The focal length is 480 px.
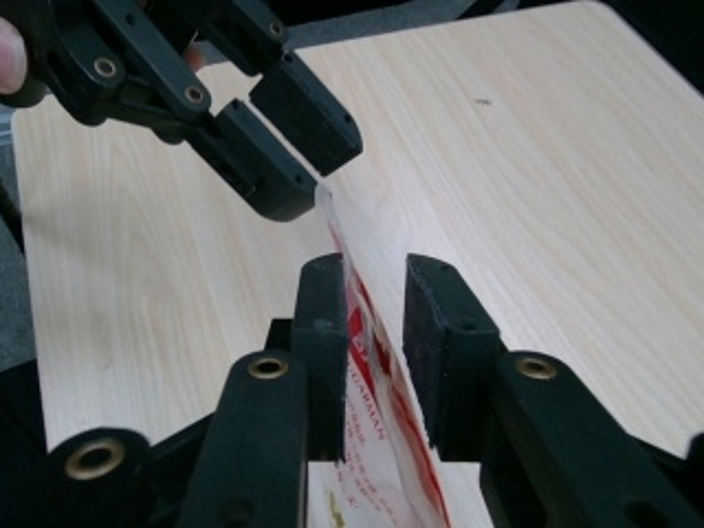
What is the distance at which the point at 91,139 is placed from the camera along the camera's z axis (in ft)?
1.164

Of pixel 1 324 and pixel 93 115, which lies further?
pixel 1 324

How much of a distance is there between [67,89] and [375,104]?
0.307 m

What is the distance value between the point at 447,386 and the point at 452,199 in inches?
11.98

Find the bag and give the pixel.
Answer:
(364, 331)

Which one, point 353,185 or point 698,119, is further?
point 698,119

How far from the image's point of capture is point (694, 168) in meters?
0.417

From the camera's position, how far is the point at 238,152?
14.4cm

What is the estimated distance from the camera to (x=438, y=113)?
41.1 centimetres

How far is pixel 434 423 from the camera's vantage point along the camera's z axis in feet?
0.266

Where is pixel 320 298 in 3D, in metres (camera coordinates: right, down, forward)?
(-0.006, 0.006, 0.086)

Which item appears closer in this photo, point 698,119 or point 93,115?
point 93,115

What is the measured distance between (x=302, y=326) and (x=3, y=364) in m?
1.026

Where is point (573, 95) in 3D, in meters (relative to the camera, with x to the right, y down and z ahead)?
(0.202, -0.154, 0.443)

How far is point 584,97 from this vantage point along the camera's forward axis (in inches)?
17.47

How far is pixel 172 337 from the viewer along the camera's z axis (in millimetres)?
289

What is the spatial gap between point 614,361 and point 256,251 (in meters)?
0.249

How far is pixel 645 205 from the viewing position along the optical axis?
38.9 centimetres
